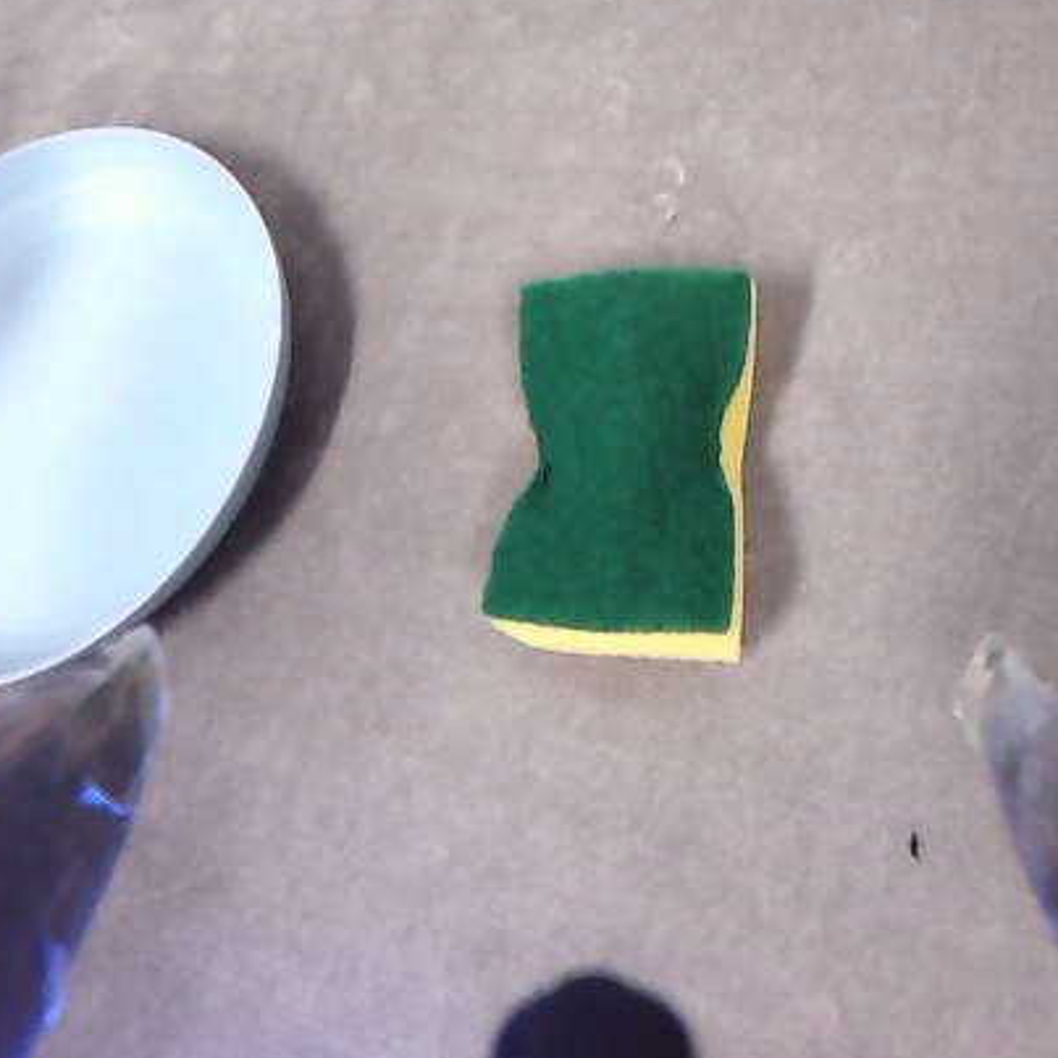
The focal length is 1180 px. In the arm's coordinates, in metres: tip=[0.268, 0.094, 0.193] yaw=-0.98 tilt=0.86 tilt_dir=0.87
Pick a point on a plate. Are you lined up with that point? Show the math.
Plate: pixel (32, 408)
Spot straight below the gripper: (790, 854)
Offset right in the picture: about -0.250 m
Offset up in the picture: about 0.153 m
Picture right, in the arm's axes = (cos(yaw), sin(yaw)) = (cos(-0.98), sin(-0.98)) = (0.557, -0.830)
Picture up, in the arm's axes = (-sin(yaw), cos(yaw)) = (0.830, 0.557)
Move = offset right * picture right + offset up * picture up = -0.250 * (0.557, -0.830) + 0.153 * (0.830, 0.557) = (-0.012, 0.293) m
New position = tip + move = (0.268, 0.094) + (-0.012, 0.293) = (0.256, 0.387) m
Length of the move = sqrt((-0.012)^2 + 0.293^2) = 0.293 m
Lined up (within 0.02 m)? 0.293 >= 0.02, so no
